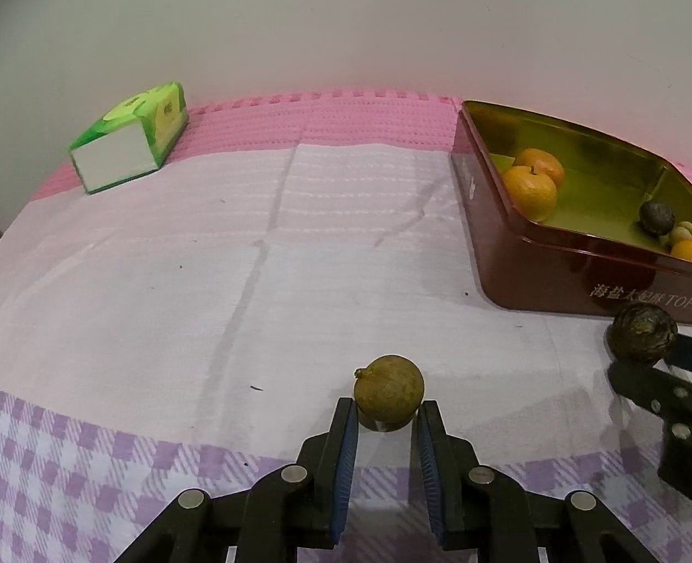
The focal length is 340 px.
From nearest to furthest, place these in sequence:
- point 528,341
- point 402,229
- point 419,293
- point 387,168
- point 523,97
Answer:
point 528,341 → point 419,293 → point 402,229 → point 387,168 → point 523,97

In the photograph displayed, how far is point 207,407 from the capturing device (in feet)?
0.419

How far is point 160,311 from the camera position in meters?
0.165

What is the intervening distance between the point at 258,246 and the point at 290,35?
0.316 metres

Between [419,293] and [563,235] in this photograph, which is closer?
[563,235]

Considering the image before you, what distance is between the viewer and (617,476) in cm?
9.1

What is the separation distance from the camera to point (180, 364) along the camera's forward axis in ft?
0.468

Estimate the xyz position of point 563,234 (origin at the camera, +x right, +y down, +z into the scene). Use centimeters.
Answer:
(9.0, -2.2, 12.1)

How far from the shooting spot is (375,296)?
0.164 metres

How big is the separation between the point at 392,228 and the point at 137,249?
17.2cm

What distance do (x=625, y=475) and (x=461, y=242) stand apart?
0.153 m

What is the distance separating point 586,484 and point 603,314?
9.6 centimetres

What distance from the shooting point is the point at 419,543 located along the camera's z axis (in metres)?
0.089

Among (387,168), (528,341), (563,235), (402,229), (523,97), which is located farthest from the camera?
(523,97)

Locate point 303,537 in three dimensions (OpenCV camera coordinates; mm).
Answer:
(-12, 58, 61)

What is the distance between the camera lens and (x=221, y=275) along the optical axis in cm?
18.0

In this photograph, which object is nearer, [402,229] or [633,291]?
[633,291]

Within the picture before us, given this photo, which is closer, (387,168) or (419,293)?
(419,293)

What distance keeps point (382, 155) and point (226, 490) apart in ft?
0.829

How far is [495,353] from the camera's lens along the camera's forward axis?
13.9cm

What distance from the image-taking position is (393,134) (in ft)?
0.969

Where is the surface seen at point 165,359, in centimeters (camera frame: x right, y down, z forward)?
(-8.8, 3.5, 14.5)

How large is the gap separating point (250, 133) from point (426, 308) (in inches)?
10.49
